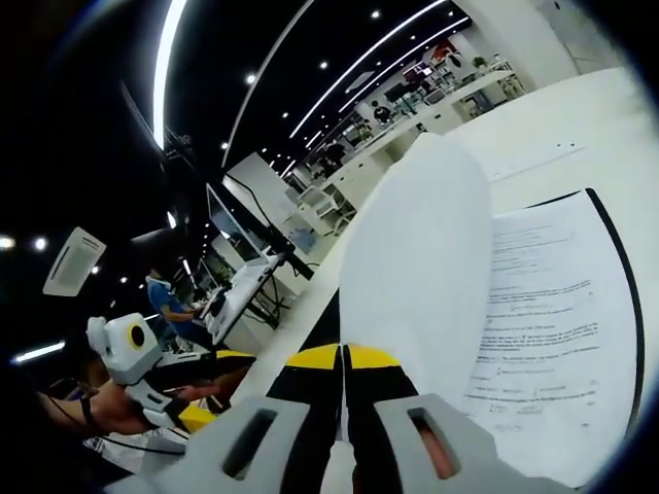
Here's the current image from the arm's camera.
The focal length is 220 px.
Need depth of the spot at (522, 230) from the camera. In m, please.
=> About 0.189 meters.
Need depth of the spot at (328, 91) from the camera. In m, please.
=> About 4.162 meters.
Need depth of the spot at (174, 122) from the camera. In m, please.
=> About 2.096 meters.
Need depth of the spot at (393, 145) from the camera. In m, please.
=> About 2.945 meters.
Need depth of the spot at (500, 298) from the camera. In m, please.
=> About 0.163 meters.
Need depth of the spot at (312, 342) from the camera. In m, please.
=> About 0.369 meters.
